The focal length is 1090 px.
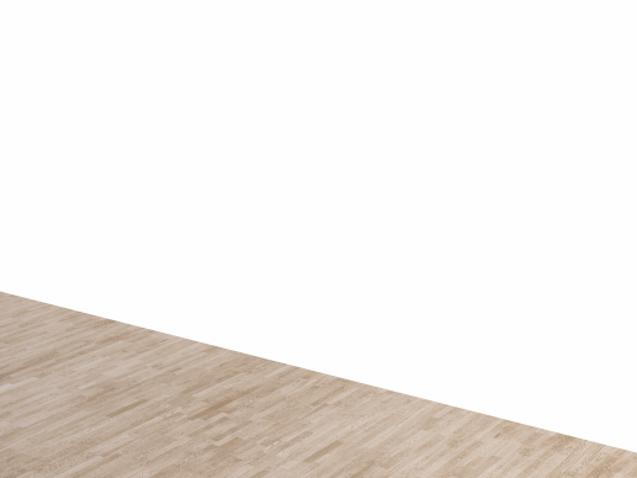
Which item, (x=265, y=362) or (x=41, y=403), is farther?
(x=265, y=362)

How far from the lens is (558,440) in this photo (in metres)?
3.70

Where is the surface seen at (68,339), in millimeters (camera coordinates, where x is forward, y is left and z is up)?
(4673, 1080, -434)

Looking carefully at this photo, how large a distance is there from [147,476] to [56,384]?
0.90 metres

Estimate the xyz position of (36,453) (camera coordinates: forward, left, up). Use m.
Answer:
(3.56, 0.93, -0.71)

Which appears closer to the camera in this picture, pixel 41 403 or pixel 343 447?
pixel 343 447

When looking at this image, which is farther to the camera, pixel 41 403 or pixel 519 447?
pixel 41 403

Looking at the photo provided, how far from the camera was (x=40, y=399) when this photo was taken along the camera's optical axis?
401cm

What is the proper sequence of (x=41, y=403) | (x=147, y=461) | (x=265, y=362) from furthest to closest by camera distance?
1. (x=265, y=362)
2. (x=41, y=403)
3. (x=147, y=461)

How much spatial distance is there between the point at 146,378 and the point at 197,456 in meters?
0.74

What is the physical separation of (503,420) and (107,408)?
1.41 metres

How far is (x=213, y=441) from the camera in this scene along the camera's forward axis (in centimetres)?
367

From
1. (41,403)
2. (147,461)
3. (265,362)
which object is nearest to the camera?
(147,461)

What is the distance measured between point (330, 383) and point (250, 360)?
409 millimetres

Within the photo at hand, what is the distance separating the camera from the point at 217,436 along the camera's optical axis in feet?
12.2

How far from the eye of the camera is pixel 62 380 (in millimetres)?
4208

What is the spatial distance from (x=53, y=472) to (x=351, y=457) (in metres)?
0.95

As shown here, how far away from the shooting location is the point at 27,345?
4596 mm

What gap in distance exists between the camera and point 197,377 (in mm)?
4241

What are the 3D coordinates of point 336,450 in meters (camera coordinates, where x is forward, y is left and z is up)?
(3.61, -0.06, -0.69)

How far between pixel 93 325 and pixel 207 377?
2.82 ft

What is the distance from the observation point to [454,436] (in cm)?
373

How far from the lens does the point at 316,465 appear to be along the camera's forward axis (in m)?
3.50
